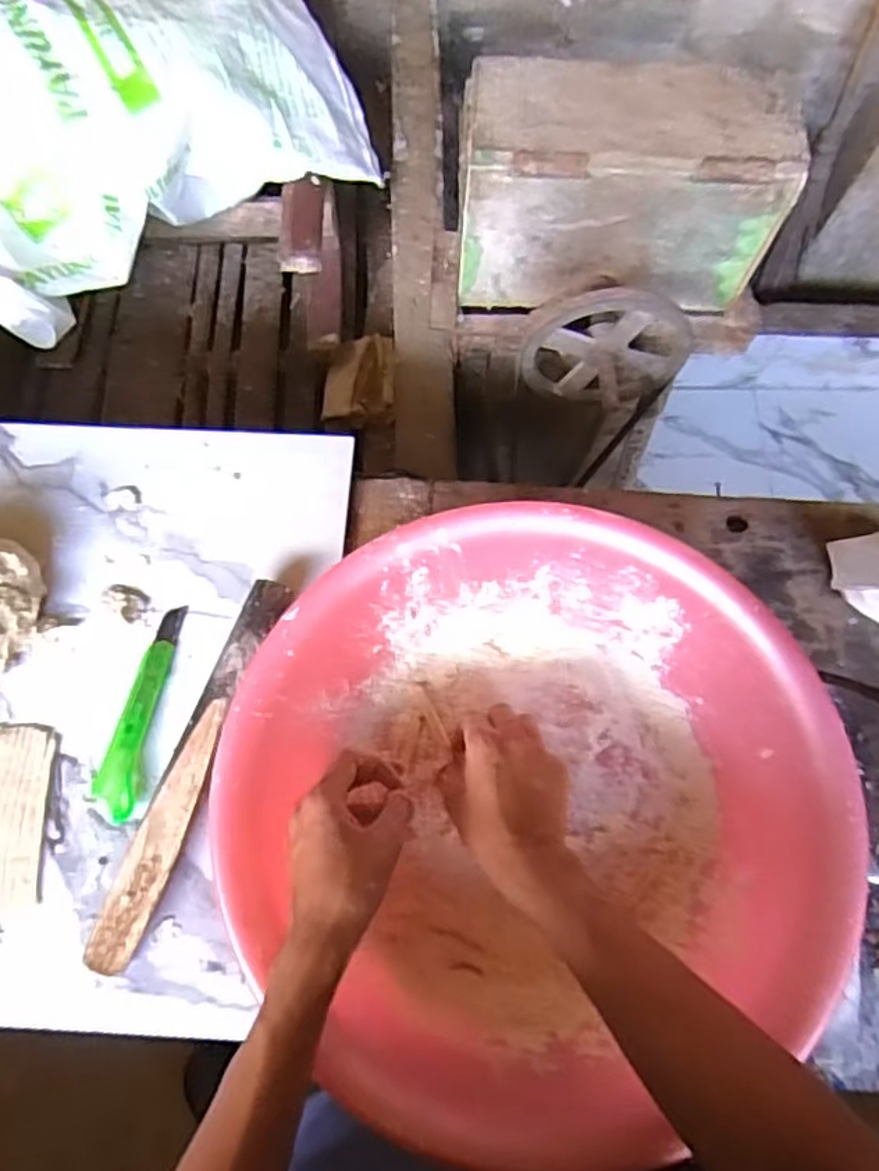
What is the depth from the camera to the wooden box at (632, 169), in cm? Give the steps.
Edge pixels: (460, 180), (806, 180)
Physical size across the view ~ 40.1 cm
Size in the image = 806 - 460 = 346 px
Focal length ~ 770 px
Distance = focal length * physical size / size in the image = 770 * 40.1 / 346 = 89.2 cm
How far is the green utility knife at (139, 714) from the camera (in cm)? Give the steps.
Edge pixels: (186, 609), (104, 810)
Physical size across the view ~ 17.6 cm
Size in the image = sqrt((186 - 104)**2 + (810 - 609)**2) = 217 px
Distance = focal length * physical size / size in the image = 770 * 17.6 / 217 = 62.5 cm
